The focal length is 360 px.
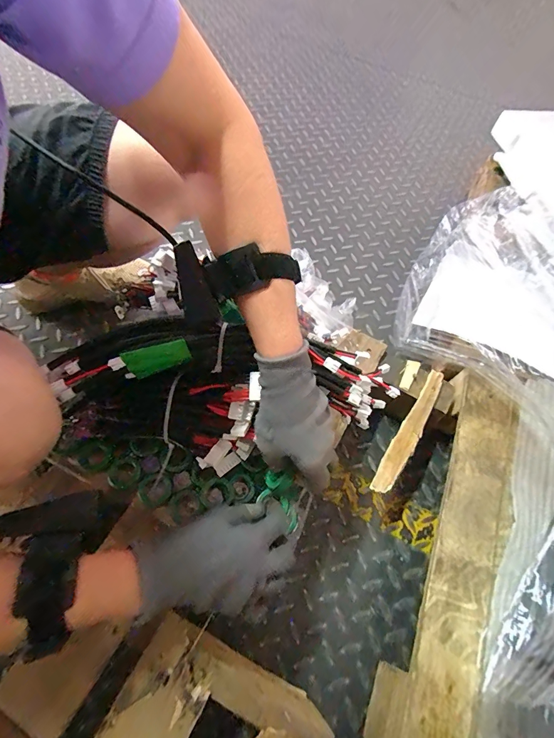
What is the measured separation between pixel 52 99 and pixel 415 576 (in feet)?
2.39

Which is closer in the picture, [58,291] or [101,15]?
[101,15]

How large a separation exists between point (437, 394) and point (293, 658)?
15.51 inches

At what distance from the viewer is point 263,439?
331 mm

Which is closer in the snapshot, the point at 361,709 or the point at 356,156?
the point at 361,709

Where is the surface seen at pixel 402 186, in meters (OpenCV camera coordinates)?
(0.317, -0.462, 0.916)

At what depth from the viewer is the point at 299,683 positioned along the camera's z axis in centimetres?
44.2

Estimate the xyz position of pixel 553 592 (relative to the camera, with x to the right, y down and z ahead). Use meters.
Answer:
(0.274, 0.222, 0.359)

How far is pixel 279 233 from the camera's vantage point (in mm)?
296

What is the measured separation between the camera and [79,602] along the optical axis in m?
0.26

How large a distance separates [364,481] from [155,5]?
0.56 metres

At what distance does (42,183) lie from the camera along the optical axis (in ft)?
1.21

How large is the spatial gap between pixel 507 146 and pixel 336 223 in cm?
37.0

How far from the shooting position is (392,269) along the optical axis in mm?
784

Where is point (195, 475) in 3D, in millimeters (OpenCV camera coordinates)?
(-93, 121, 411)

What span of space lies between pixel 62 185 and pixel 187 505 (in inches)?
14.24

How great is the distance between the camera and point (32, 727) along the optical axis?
0.33 m

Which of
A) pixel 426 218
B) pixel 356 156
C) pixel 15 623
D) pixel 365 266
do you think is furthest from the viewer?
pixel 356 156

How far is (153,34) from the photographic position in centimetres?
20.6

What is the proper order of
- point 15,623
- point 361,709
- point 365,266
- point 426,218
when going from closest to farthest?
point 15,623, point 361,709, point 365,266, point 426,218

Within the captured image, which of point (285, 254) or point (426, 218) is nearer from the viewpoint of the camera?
point (285, 254)

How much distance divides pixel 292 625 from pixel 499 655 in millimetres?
234

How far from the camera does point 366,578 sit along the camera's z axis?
1.648 ft
